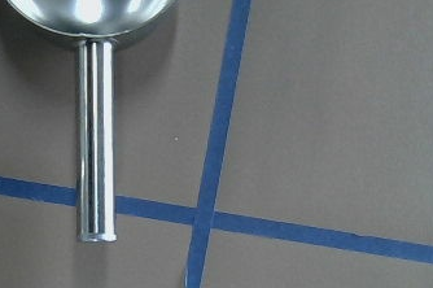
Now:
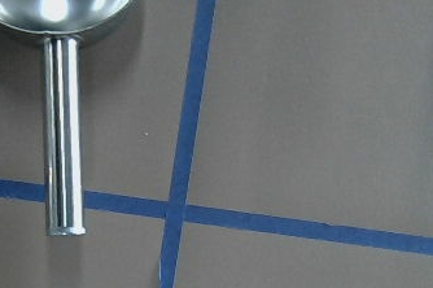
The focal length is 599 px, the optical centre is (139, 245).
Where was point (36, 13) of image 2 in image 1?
[71, 15]
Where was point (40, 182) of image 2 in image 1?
[69, 185]
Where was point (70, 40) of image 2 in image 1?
[105, 44]
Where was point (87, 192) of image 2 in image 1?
[116, 197]
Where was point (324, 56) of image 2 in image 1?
[359, 64]
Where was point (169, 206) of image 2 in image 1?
[197, 213]
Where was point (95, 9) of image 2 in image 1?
[130, 11]
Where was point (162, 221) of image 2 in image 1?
[190, 227]
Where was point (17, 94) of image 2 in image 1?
[47, 95]
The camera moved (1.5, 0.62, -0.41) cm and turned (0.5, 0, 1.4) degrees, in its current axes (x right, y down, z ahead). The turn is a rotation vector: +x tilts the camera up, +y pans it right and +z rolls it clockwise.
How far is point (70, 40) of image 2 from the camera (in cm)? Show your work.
Match in image 1: (105, 44)
Lens distortion: small
With the camera's turn undone = (105, 44) rotated by (-0.5, 0, -1.4) degrees = (100, 51)
Shift in x = 100 - 70 = 30 px
Pixels from centre = 100 - 139 = -39 px
Depth = (focal length · move right - pixels from centre · move ahead) / shift = (599 · 1.5 - (-39) · (-0.41)) / 30 = (898.5 - 15.99) / 30 = 882.51 / 30 = 29.4 cm
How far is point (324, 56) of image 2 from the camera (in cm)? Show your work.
Match in image 1: (359, 64)
Lens distortion: small
With the camera's turn undone = (359, 64) rotated by (-0.5, 0, -1.4) degrees = (354, 64)
Shift in x = 354 - 324 = 30 px
Pixels from centre = 354 - 139 = 215 px
Depth = (focal length · move right - pixels from centre · move ahead) / shift = (599 · 1.5 - 215 · (-0.41)) / 30 = (898.5 - (-88.15)) / 30 = 986.65 / 30 = 32.9 cm
